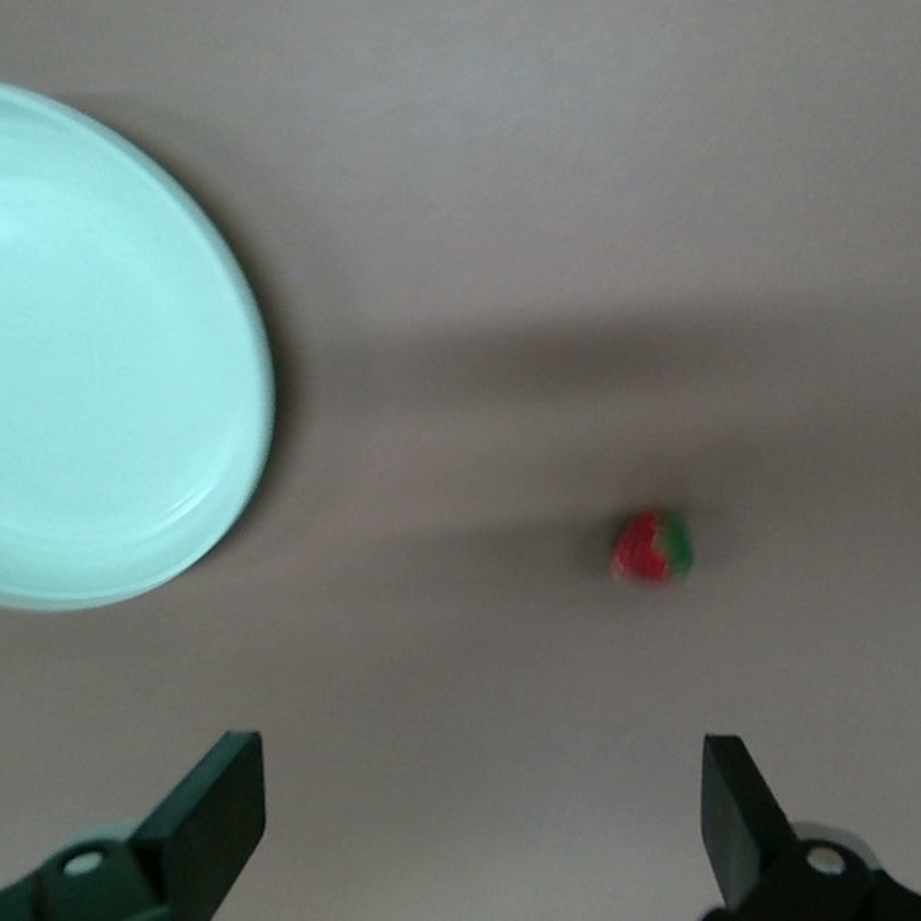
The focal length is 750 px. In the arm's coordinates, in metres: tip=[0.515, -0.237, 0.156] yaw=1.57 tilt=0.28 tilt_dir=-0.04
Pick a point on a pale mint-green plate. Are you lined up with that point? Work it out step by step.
Pale mint-green plate: pixel (93, 384)
Where the gripper would land: (509, 479)
Offset right in the picture ≈ -0.167 m
Offset up in the picture ≈ 0.046 m
Picture right, in the arm's axes = (cos(yaw), sin(yaw)) = (cos(1.57), sin(1.57)) = (0.001, 1.000)
Picture up, in the arm's axes = (-sin(yaw), cos(yaw)) = (-1.000, 0.001)
Move = offset right * picture right + offset up * picture up = -0.167 * (0.001, 1.000) + 0.046 * (-1.000, 0.001) = (-0.046, -0.167) m
Target = tip + move = (0.515, -0.237) + (-0.046, -0.167) = (0.469, -0.404) m
Distance to move = sqrt((-0.046)^2 + (-0.167)^2) = 0.173 m
Lined up (within 0.02 m)? 0.173 >= 0.02, so no
